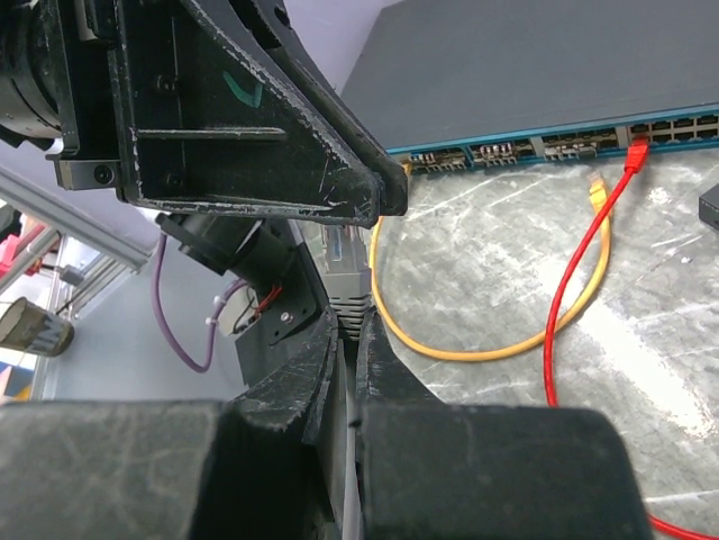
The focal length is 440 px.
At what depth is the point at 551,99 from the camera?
0.38 meters

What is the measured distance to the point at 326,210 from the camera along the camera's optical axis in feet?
0.41

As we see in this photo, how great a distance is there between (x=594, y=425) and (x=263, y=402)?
5.6 centimetres

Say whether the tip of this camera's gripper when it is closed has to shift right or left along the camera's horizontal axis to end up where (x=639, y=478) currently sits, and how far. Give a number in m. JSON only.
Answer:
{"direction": "right", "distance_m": 0.165}

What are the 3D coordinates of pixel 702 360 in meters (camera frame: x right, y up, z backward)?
(0.206, -0.057, -0.269)

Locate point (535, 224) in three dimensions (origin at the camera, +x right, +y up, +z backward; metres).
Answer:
(0.145, 0.037, -0.382)

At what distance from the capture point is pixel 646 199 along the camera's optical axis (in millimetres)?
338

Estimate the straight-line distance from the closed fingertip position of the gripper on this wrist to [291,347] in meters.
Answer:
0.33

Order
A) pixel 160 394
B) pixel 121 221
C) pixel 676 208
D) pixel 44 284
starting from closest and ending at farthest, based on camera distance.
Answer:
pixel 676 208, pixel 160 394, pixel 121 221, pixel 44 284

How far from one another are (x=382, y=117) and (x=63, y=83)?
40.9 cm

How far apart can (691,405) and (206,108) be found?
30.4cm

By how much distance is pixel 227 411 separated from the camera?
0.04 metres

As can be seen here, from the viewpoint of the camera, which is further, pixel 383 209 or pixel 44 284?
pixel 44 284

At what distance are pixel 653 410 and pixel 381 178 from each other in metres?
0.25

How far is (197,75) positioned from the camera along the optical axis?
13.9 cm

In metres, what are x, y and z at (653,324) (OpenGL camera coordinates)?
(0.191, -0.038, -0.293)

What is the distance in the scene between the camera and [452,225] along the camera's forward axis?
1.418 feet

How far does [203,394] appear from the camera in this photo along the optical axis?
1.658 ft

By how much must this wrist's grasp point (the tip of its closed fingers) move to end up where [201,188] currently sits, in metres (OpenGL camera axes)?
(-0.052, 0.046, -0.001)

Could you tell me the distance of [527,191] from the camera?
1.323 feet

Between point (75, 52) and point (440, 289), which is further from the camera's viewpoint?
point (440, 289)

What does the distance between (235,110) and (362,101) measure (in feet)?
1.47

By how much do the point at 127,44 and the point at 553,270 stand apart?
319 mm

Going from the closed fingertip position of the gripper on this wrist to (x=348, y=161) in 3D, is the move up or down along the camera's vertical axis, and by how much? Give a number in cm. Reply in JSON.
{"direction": "up", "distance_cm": 4.7}

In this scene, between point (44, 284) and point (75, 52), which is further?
point (44, 284)

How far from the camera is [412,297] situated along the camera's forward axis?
415 mm

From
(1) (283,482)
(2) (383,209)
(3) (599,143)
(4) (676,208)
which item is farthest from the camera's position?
(3) (599,143)
